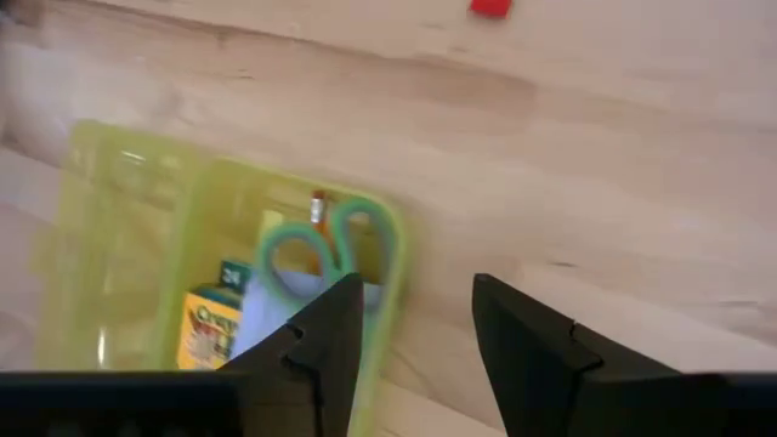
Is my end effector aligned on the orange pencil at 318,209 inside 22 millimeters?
No.
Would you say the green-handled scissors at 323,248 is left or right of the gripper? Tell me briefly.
Should be left.
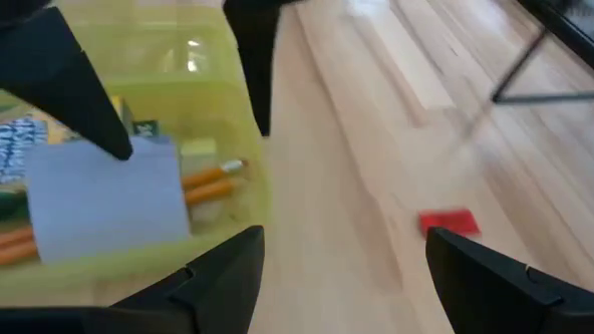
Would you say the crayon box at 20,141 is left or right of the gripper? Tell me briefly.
Should be left.
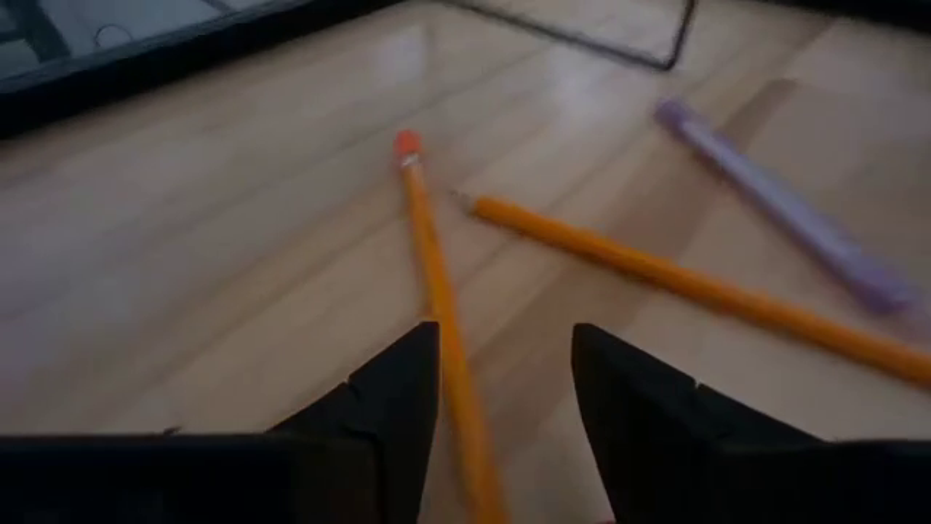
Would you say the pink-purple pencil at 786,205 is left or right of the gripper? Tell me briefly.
Should be right.
